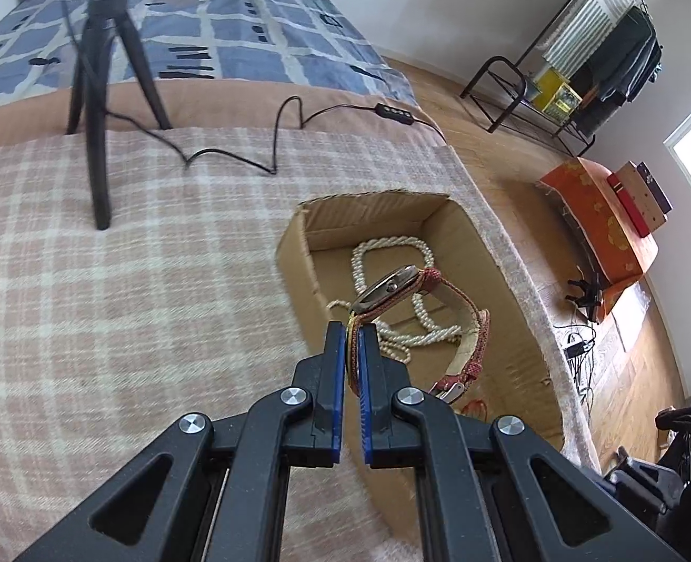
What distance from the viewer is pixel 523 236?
112.9 cm

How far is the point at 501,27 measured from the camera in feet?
4.488

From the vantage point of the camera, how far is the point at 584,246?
1.295 metres

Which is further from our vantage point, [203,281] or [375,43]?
[375,43]

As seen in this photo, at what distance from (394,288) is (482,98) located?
2218mm

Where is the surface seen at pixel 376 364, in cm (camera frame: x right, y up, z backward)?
(1.0, -2.6, -10.0)

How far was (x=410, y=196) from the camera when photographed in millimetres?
267

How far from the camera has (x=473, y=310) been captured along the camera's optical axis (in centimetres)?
12.4

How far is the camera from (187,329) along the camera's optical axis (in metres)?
0.204

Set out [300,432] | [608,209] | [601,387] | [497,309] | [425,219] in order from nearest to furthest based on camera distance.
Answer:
1. [300,432]
2. [497,309]
3. [425,219]
4. [601,387]
5. [608,209]

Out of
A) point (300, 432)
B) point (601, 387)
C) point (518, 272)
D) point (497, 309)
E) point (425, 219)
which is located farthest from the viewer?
point (601, 387)

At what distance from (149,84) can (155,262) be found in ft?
0.520

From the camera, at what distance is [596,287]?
3.298ft

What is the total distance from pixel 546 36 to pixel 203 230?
6.292 ft

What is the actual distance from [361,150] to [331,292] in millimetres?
202

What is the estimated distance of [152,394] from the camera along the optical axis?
174 millimetres

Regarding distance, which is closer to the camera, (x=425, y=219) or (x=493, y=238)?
(x=425, y=219)

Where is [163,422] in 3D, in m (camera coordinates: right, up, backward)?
(-0.115, -0.092, -0.169)

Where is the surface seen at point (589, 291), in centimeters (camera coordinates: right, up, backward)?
(98.3, -6.8, -104.2)

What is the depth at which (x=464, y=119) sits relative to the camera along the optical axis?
1.456 meters

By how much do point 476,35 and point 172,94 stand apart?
6.417 ft

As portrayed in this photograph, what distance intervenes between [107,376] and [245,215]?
0.172 metres

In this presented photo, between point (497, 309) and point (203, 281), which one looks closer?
point (203, 281)
